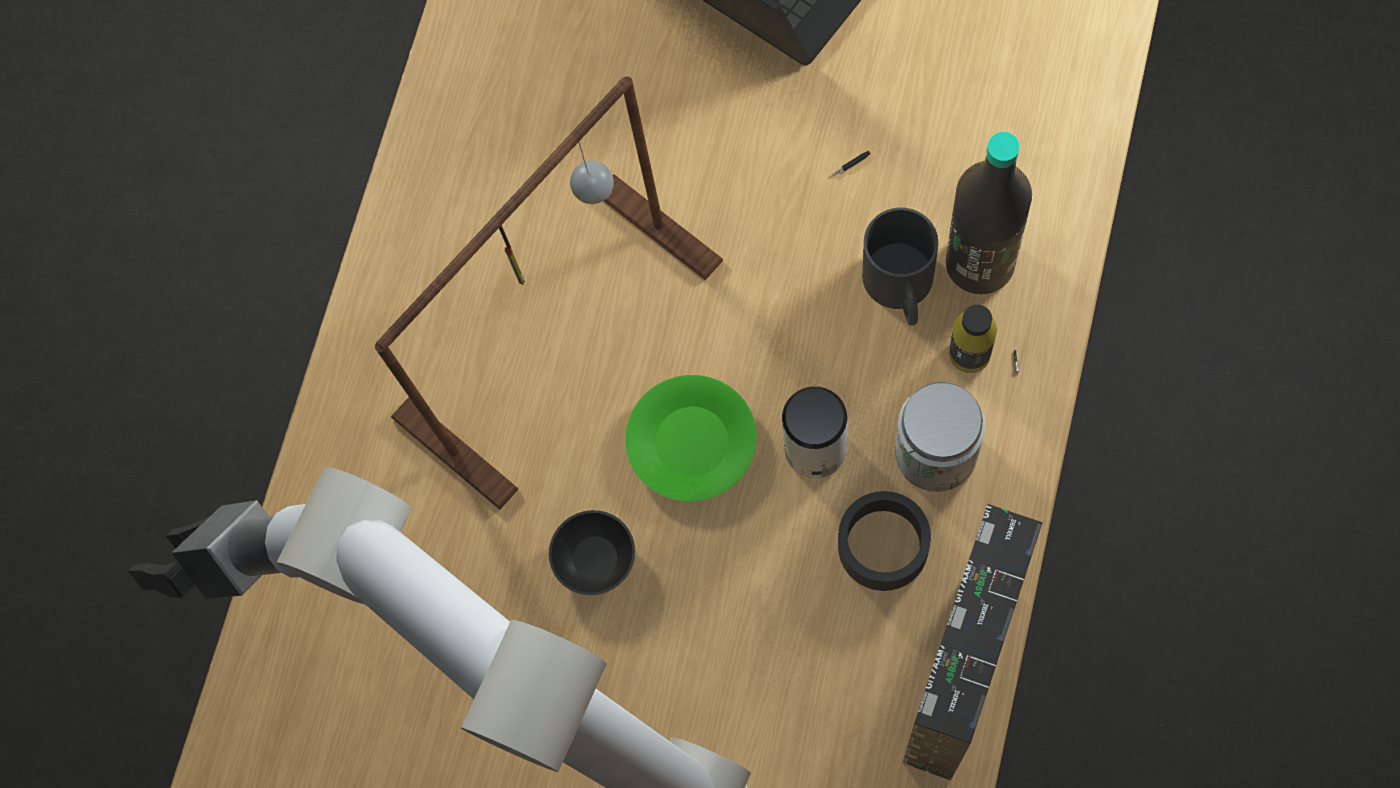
need distance the ball at x=591, y=182 to the bowl at x=592, y=552
Answer in cm. Use a full sentence. The bowl at x=592, y=552 lies at a distance from the ball at x=591, y=182 of about 41 centimetres.
Can you tell how far the ball at x=591, y=182 is from the camera in cm? Use a full sentence. The distance from the camera to the ball at x=591, y=182 is 187 centimetres.
How far from the camera would you say the surface at x=1063, y=508 is in cm? Use a full sentence. From where the picture was taken, the surface at x=1063, y=508 is about 267 centimetres away.
So how far away from us is the jar at x=939, y=436 in this picture in cm? Use a full sentence. The z-distance from the camera to the jar at x=939, y=436 is 193 centimetres.
Distance between the can at x=815, y=431 and the surface at x=944, y=455 please
Answer in cm. Use a full sentence. The distance of the can at x=815, y=431 from the surface at x=944, y=455 is about 13 centimetres.
how far away is the surface at x=389, y=519 from the camera in this shot
Answer in cm. Use a full sentence. The picture puts the surface at x=389, y=519 at a depth of 158 centimetres.
Is the can at x=815, y=431 out past 100 centimetres from the camera? Yes.
Where along the depth axis is the surface at x=999, y=540, counting from the camera in cm? Use a full sentence. The surface at x=999, y=540 has a depth from the camera of 172 centimetres.
